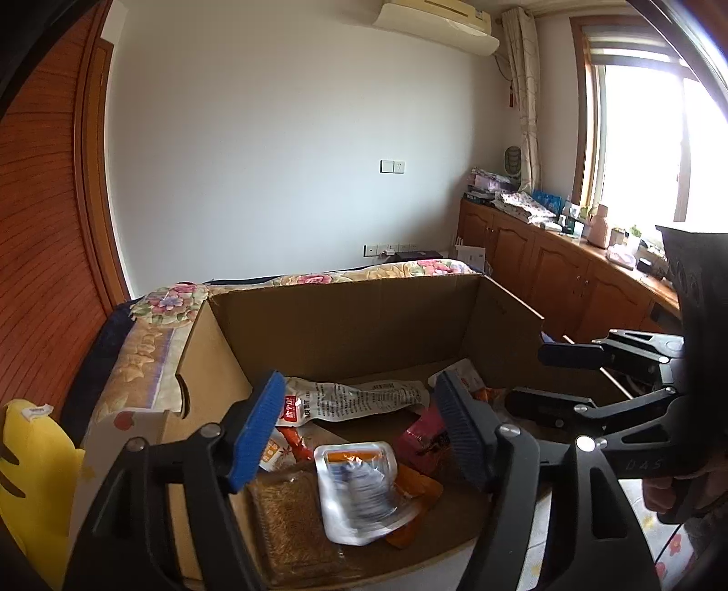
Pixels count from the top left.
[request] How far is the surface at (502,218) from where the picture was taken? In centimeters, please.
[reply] 157
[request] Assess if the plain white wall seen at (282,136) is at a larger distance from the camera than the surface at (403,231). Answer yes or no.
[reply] no
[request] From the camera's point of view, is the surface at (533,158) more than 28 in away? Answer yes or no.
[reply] yes
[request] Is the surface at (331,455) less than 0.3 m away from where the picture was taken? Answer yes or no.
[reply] yes
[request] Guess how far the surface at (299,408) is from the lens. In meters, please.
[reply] 0.25
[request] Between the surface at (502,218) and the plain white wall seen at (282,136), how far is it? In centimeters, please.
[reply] 145
